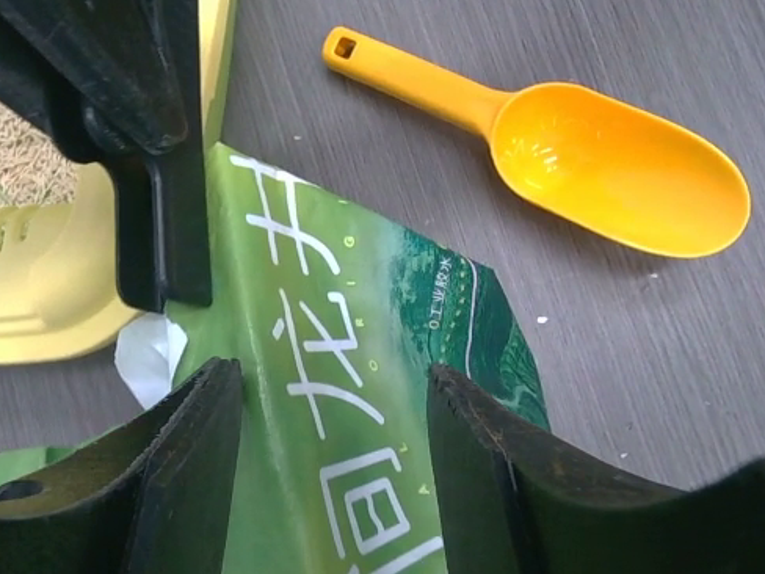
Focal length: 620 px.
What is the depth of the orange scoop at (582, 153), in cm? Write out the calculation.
Actual size ≈ 23.0 cm
Endpoints: (326, 40), (744, 226)
Size in the image = √((744 − 326)² + (226 − 40)²) = 458 px
Distance = focal length × actual size ÷ size in the image = 620 × 23.0 ÷ 458 = 31.1 cm
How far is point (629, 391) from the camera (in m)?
0.319
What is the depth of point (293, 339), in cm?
16.7
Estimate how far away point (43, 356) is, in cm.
27.6
